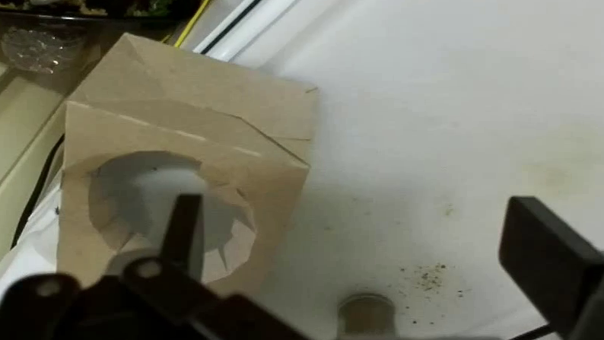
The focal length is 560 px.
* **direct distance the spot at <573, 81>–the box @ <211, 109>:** 18 centimeters
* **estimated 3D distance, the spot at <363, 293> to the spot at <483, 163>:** 13 centimeters
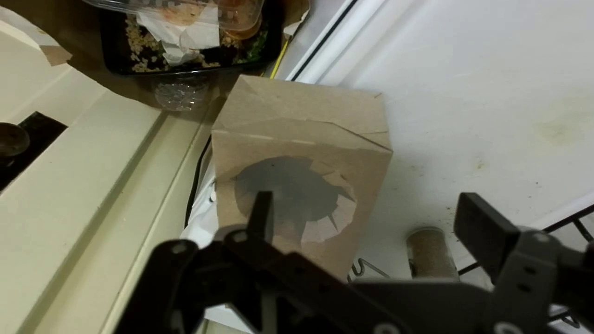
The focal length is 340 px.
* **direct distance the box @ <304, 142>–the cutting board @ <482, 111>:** 15 centimeters
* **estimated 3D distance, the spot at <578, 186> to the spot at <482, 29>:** 19 centimeters
